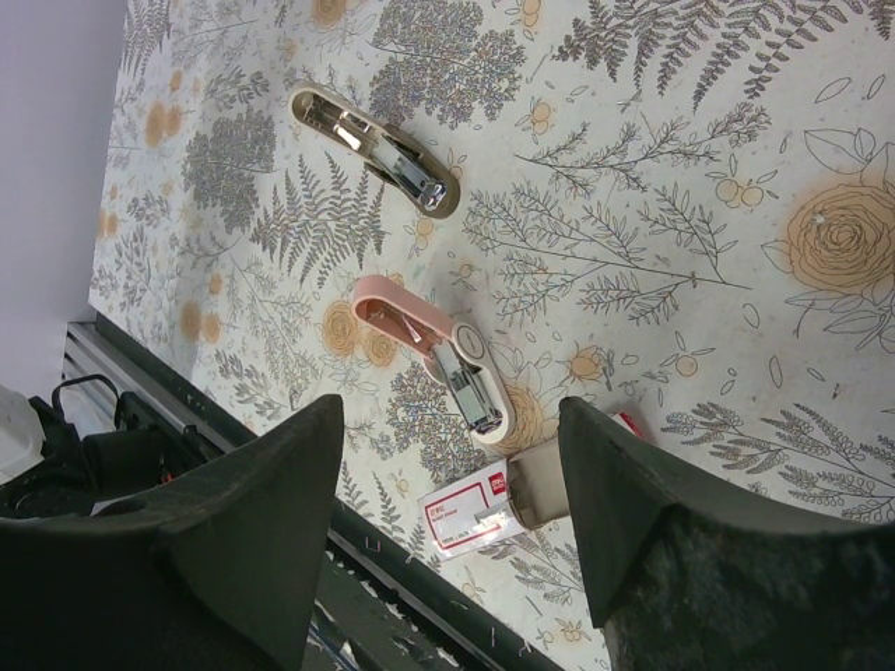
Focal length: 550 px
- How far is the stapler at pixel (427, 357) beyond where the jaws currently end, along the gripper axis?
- Approx. 0.108m.
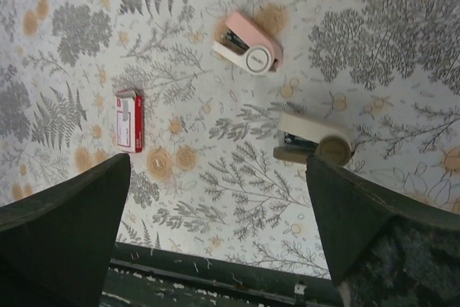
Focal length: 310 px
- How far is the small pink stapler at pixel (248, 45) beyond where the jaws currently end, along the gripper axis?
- Approx. 0.144m.
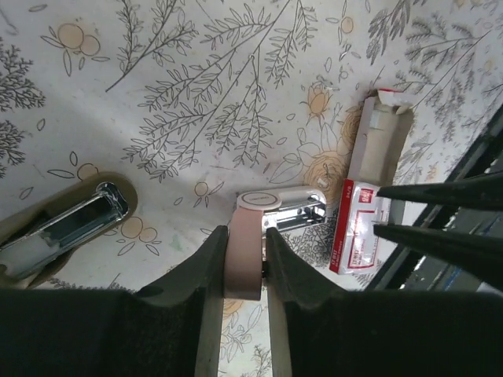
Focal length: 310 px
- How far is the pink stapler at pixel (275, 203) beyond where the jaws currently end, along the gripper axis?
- Approx. 0.025m.
